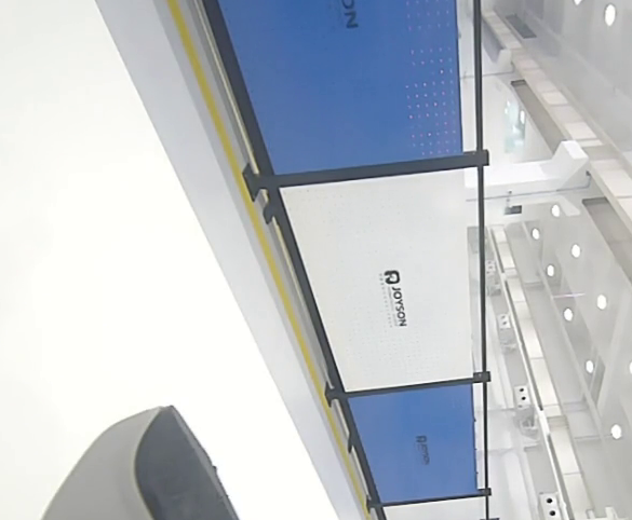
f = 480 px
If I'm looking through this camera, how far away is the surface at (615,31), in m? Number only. 5.54
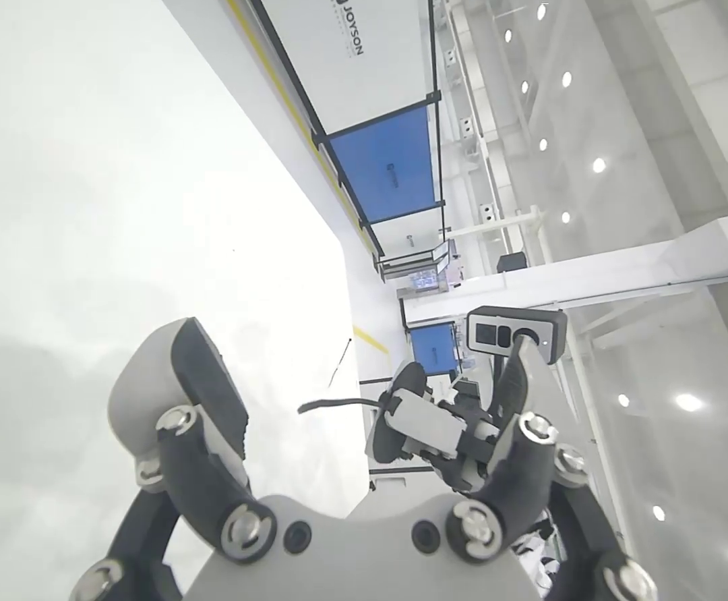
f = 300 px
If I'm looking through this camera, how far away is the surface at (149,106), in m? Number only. 0.25
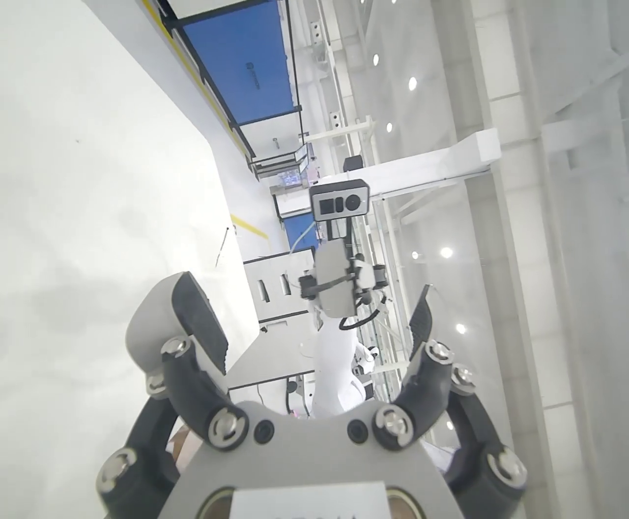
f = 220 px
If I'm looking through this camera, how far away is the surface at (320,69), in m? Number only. 3.96
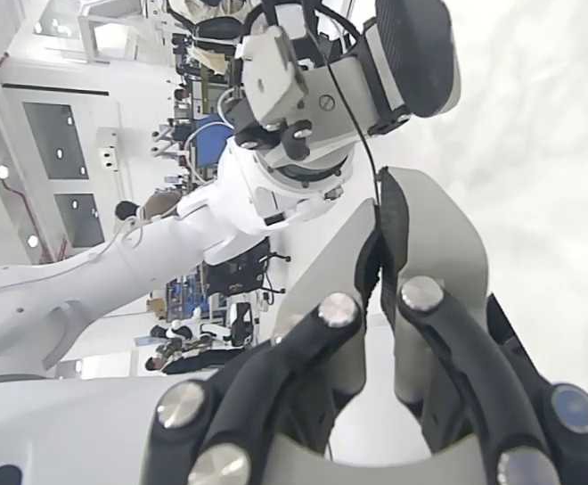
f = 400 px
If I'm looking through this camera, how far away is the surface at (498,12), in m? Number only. 0.26
